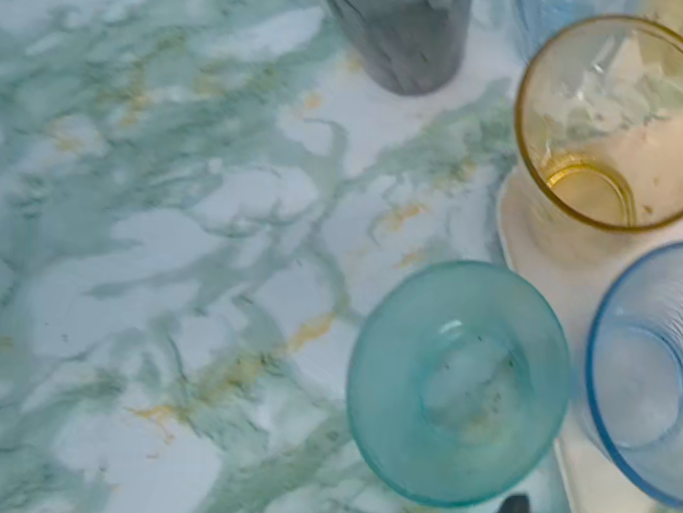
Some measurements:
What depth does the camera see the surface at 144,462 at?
Around 0.402 metres
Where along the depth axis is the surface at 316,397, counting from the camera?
Around 0.391 metres
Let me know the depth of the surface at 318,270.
Around 0.402 metres
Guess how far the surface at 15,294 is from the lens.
Around 0.432 metres
